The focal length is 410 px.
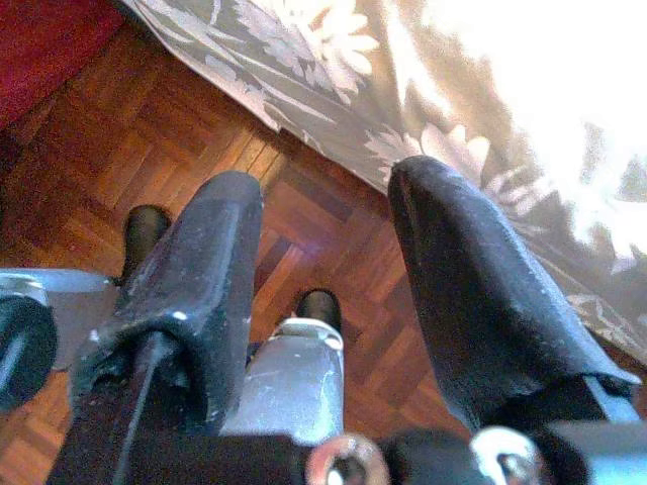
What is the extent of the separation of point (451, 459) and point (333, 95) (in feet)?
0.944

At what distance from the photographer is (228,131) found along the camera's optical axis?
25.52 inches

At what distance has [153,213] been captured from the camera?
0.643 m

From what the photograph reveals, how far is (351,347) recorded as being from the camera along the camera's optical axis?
26.13 inches

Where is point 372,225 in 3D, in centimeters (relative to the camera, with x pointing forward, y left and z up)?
(65.7, -8.7, 2.0)

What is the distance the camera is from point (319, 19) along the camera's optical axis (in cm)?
24.6

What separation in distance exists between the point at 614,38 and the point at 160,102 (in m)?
0.606

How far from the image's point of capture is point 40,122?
0.644 metres

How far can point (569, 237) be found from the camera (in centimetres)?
28.1

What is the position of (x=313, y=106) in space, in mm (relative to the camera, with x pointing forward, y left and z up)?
(346, 4, 113)

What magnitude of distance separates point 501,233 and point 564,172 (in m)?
0.217

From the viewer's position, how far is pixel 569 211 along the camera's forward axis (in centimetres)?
25.9

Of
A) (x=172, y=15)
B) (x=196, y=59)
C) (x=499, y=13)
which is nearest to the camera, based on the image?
(x=499, y=13)

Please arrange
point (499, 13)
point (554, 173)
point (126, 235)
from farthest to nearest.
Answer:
point (126, 235) → point (554, 173) → point (499, 13)

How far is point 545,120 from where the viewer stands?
0.229m

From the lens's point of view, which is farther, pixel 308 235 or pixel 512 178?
pixel 308 235

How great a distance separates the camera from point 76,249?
0.655 metres

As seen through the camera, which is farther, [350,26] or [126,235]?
[126,235]

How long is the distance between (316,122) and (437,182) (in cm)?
31.4

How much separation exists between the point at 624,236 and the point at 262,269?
1.656ft

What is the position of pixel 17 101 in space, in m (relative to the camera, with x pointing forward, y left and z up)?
(0.620, 0.462, 0.210)

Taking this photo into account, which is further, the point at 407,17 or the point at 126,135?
the point at 126,135
